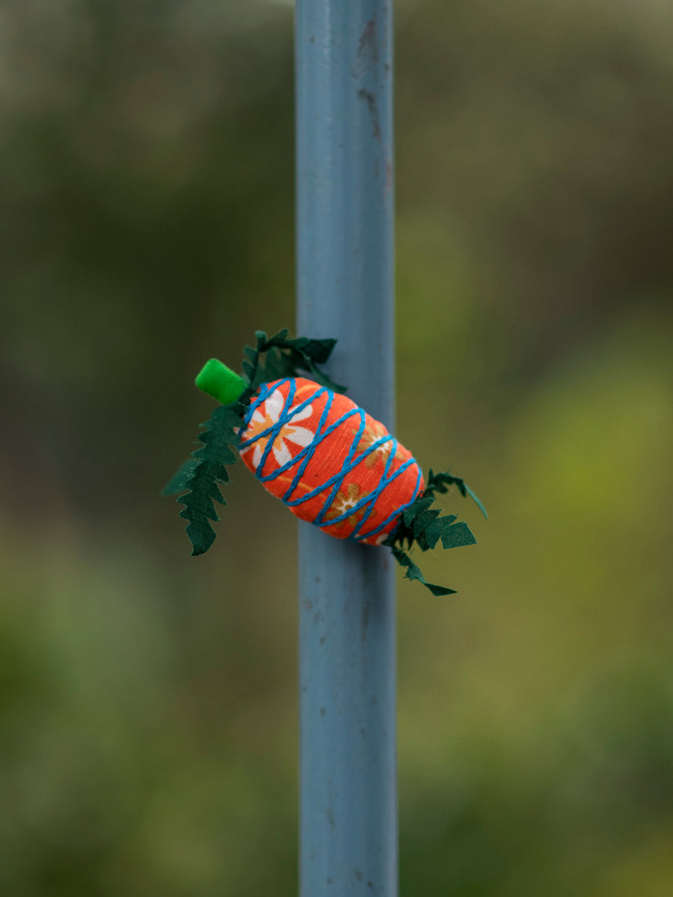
The depth of the green fabric leaf at x=207, y=474 is 0.486 m.
The green fabric leaf at x=207, y=474 is approximately 0.019 m in width.
The object referred to as the green fabric leaf at x=207, y=474 is roughly 0.061 m long.
The physical width of the orange fabric body at x=328, y=460 comes out to 0.051 m.
The physical length of the orange fabric body at x=328, y=460 comes to roughly 0.077 m.
From the lens, the orange fabric body at x=328, y=460 is about 0.495 m away.
